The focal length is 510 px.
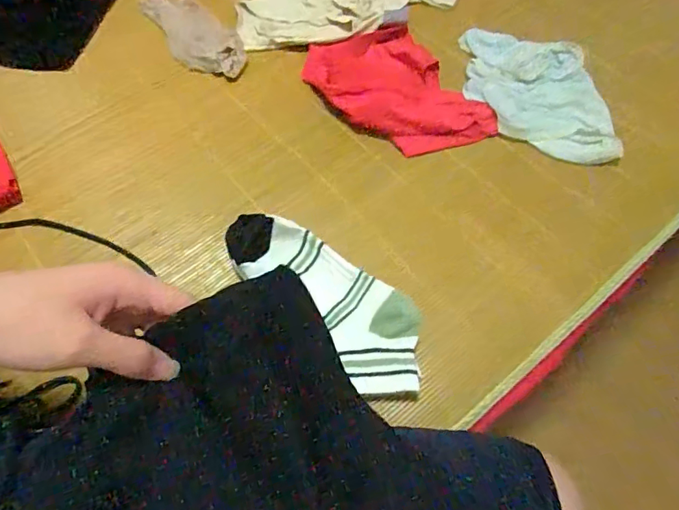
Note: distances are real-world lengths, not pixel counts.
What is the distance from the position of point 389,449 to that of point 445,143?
339 mm

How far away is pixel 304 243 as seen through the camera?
48.7cm

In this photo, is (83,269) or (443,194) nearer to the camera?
(83,269)

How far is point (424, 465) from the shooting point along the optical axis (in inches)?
13.44

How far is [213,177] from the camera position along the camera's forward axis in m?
0.546

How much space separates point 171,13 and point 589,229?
0.569 meters

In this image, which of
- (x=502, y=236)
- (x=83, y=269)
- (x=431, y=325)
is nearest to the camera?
(x=83, y=269)

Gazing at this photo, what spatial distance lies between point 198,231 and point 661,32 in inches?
24.35

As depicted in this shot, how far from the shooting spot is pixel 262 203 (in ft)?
1.735

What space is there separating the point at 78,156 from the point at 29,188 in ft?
0.198

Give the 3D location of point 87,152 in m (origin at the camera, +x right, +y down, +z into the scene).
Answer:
(-0.276, -0.112, 0.561)

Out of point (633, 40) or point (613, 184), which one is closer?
point (613, 184)

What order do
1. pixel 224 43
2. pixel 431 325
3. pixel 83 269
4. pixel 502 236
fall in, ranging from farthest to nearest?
pixel 224 43, pixel 502 236, pixel 431 325, pixel 83 269

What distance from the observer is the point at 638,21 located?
26.18 inches

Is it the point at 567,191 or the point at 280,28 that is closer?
the point at 567,191

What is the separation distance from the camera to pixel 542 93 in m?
0.590

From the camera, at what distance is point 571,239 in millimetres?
514

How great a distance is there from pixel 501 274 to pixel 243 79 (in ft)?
1.226

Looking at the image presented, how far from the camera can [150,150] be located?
0.563 m

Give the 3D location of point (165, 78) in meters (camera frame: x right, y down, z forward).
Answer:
(-0.210, -0.214, 0.621)

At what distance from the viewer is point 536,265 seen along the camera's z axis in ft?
1.655

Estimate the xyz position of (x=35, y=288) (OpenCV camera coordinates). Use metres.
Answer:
(-0.161, 0.018, 0.272)

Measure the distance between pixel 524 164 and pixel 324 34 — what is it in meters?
0.291
